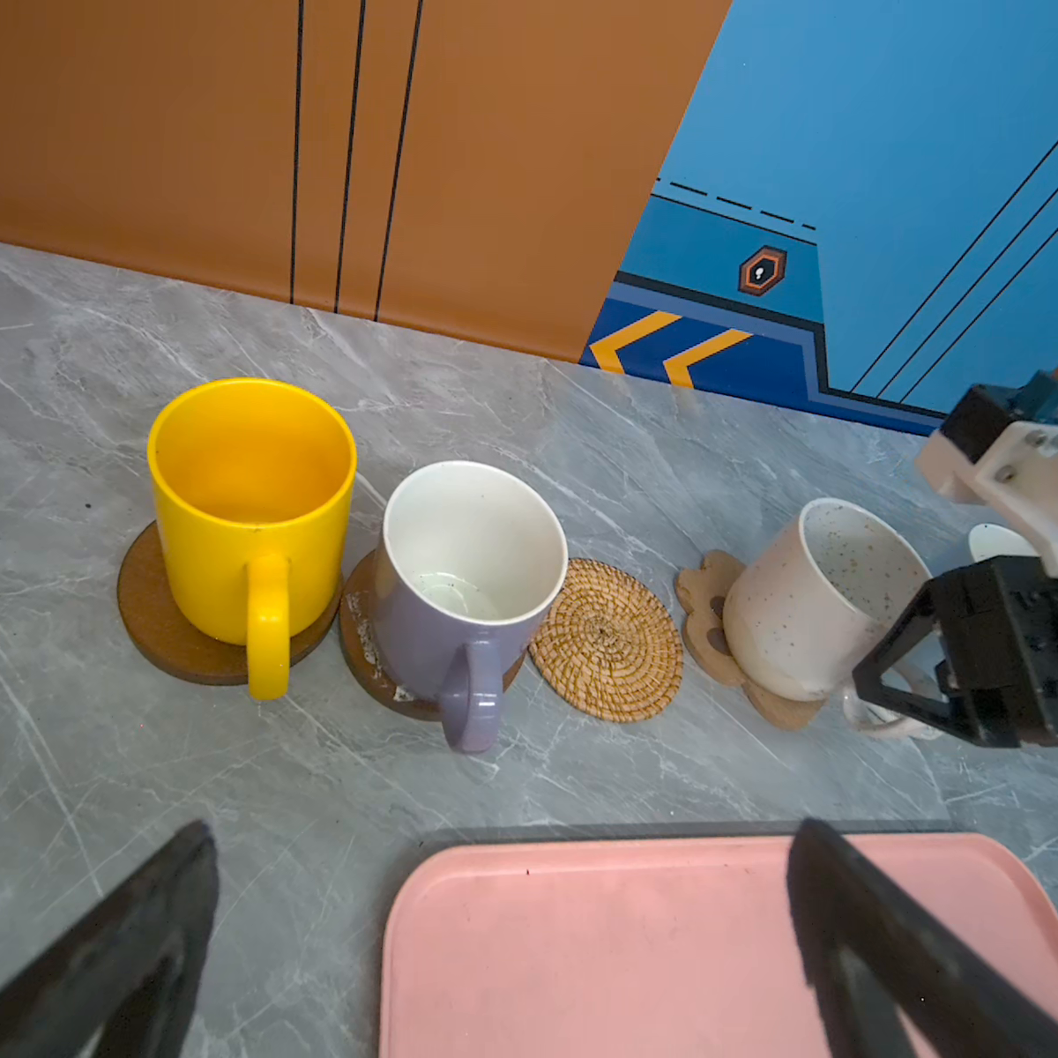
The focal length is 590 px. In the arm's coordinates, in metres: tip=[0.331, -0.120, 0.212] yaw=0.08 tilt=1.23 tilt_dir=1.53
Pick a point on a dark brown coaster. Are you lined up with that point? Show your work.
Dark brown coaster: at (158, 614)
Going straight down, the gripper lands at: (342, 1011)
Offset right in the image ≈ -0.115 m
Offset up in the image ≈ 0.143 m
Image right, in the arm's axes = (cos(yaw), sin(yaw)) = (cos(0.08), sin(0.08)) = (0.997, 0.080)
Image up, in the arm's axes = (-sin(yaw), cos(yaw)) = (-0.080, 0.997)
Move = offset right · image right + offset up · image up = -0.115 · (0.997, 0.080) + 0.143 · (-0.080, 0.997) = (-0.126, 0.133) m
Target = tip + move = (0.331, -0.120) + (-0.126, 0.133) = (0.205, 0.013) m
Distance to move = √((-0.126)² + 0.133²) = 0.183 m
Lined up (within 0.02 m)? 0.183 ≥ 0.02, so no
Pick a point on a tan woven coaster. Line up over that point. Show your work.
Tan woven coaster: at (612, 641)
Going straight down, the gripper lands at: (342, 1011)
Offset right in the image ≈ 0.136 m
Offset up in the image ≈ 0.174 m
Image right, in the arm's axes = (cos(yaw), sin(yaw)) = (cos(0.08), sin(0.08)) = (0.997, 0.080)
Image up, in the arm's axes = (-sin(yaw), cos(yaw)) = (-0.080, 0.997)
Move = offset right · image right + offset up · image up = 0.136 · (0.997, 0.080) + 0.174 · (-0.080, 0.997) = (0.122, 0.184) m
Target = tip + move = (0.331, -0.120) + (0.122, 0.184) = (0.453, 0.064) m
Distance to move = √(0.122² + 0.184²) = 0.221 m
Already lined up (within 0.02 m)? 0.221 ≥ 0.02, so no
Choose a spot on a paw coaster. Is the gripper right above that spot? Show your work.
Paw coaster: at (704, 610)
Going straight down, the gripper lands at: (342, 1011)
Offset right in the image ≈ 0.209 m
Offset up in the image ≈ 0.206 m
Image right, in the arm's axes = (cos(yaw), sin(yaw)) = (cos(0.08), sin(0.08)) = (0.997, 0.080)
Image up, in the arm's axes = (-sin(yaw), cos(yaw)) = (-0.080, 0.997)
Move = offset right · image right + offset up · image up = 0.209 · (0.997, 0.080) + 0.206 · (-0.080, 0.997) = (0.192, 0.222) m
Target = tip + move = (0.331, -0.120) + (0.192, 0.222) = (0.523, 0.102) m
Distance to move = √(0.192² + 0.222²) = 0.294 m
Lined up (within 0.02 m)? 0.294 ≥ 0.02, so no
